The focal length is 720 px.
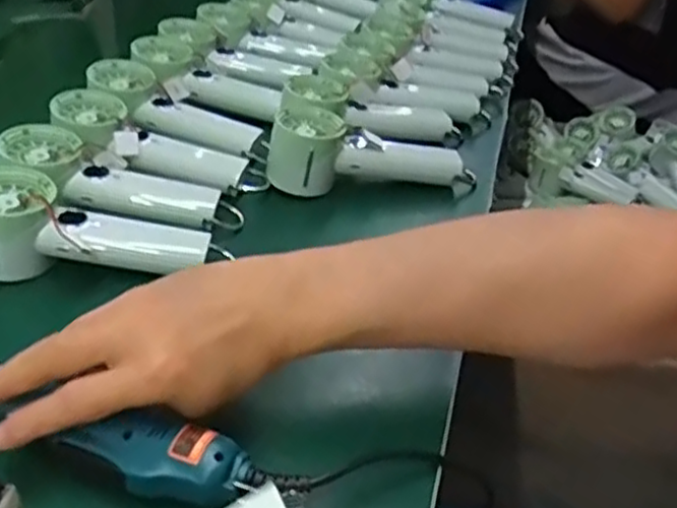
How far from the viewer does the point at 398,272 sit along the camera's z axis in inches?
15.71

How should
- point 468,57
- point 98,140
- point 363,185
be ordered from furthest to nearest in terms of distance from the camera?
1. point 468,57
2. point 363,185
3. point 98,140

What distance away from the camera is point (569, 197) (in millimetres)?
1259

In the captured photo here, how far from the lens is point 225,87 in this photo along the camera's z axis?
2.487 ft

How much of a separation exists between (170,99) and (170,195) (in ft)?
0.51

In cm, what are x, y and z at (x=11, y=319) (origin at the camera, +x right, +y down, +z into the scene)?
(-24.5, 4.9, 53.9)

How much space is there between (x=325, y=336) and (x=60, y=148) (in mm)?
306

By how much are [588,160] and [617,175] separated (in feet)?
0.22

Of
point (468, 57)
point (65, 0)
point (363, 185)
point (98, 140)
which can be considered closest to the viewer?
point (98, 140)

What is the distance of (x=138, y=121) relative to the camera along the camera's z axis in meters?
0.69

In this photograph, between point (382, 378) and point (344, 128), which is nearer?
point (382, 378)

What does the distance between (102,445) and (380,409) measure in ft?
0.61

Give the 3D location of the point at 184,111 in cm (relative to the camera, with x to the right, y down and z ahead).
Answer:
(-14.8, -13.7, 69.1)

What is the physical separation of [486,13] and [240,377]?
78.1 cm

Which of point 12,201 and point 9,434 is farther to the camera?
point 12,201

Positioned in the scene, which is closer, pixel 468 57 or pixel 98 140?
pixel 98 140

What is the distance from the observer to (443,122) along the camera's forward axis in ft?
2.44

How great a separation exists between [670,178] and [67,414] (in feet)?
3.83

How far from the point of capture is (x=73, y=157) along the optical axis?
1.874ft

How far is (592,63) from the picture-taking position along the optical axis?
1.55 m

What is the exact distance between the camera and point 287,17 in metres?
0.91

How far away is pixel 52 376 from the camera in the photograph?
0.38 m

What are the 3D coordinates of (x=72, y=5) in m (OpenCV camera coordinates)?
(-0.413, -0.387, 1.117)
